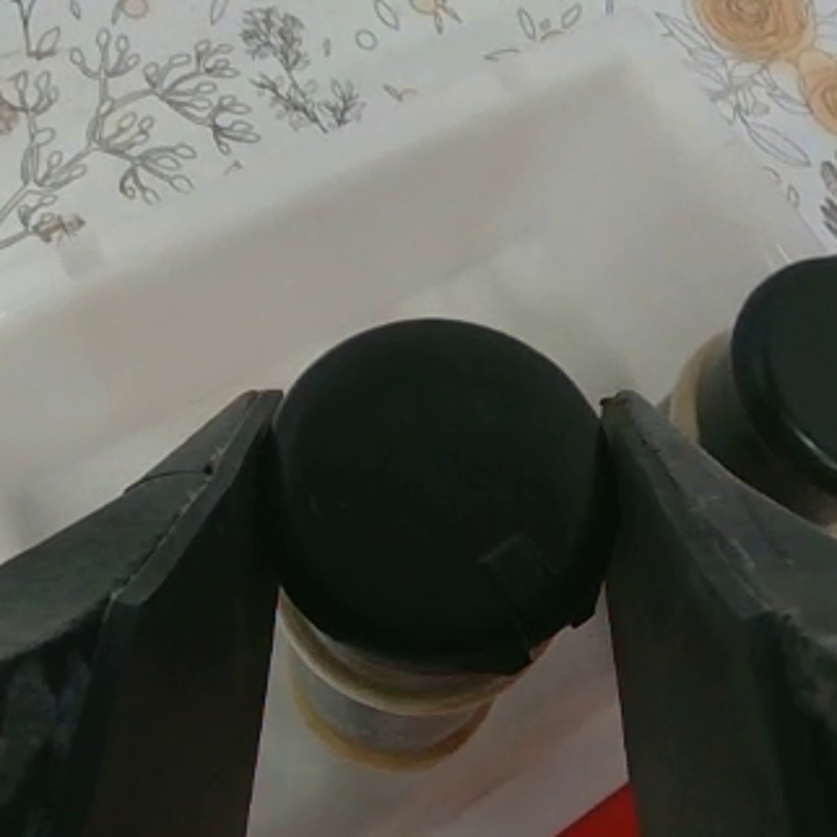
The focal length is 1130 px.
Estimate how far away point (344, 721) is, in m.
0.164
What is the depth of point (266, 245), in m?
0.210
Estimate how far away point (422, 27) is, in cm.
32.3
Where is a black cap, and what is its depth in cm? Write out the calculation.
Position in the image: (440, 500)
Edge pixels: (424, 663), (459, 322)
Apparent size = sqrt((459 - 424)^2 + (663 - 322)^2) = 343 px
True size ≈ 3.9 cm
Depth = focal length * true size / apparent size = 1130 * 3.9 / 343 = 12.8 cm
